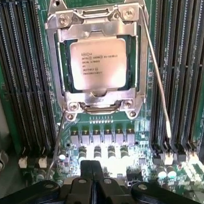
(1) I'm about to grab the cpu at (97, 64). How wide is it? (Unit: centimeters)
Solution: ~4.3 cm
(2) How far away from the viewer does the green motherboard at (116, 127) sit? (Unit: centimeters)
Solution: ~18.8 cm
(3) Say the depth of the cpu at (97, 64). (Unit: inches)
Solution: ~6.2 in
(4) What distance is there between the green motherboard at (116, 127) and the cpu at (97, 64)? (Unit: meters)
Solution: ~0.064 m
